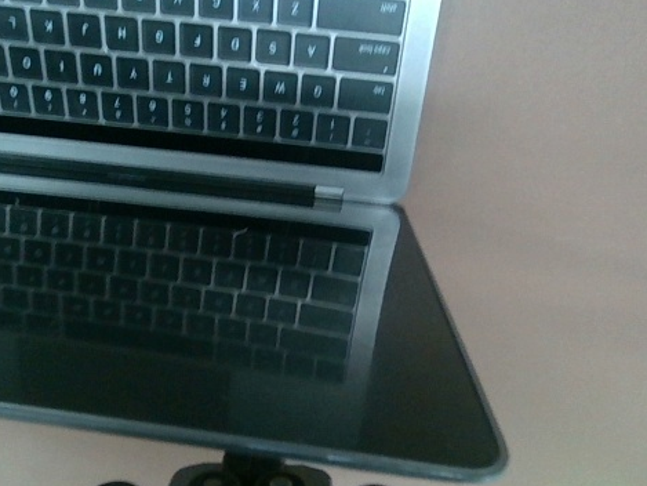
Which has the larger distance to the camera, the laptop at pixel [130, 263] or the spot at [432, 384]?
laptop at pixel [130, 263]
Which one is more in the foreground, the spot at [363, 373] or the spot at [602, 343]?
spot at [363, 373]
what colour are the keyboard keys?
The keys are black.
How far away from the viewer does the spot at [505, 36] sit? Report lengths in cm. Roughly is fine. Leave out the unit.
26
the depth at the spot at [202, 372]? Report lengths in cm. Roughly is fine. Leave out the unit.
15
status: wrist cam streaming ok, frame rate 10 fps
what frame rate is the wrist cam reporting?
10 fps
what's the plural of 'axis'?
The plural of 'axis' is 'axes'.
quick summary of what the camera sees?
An open laptop seen upside down on a plain pinkish-beige surface, with its keyboard reflected in the dark screen and part of a black object at the bottom edge.
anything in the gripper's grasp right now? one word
Nothing
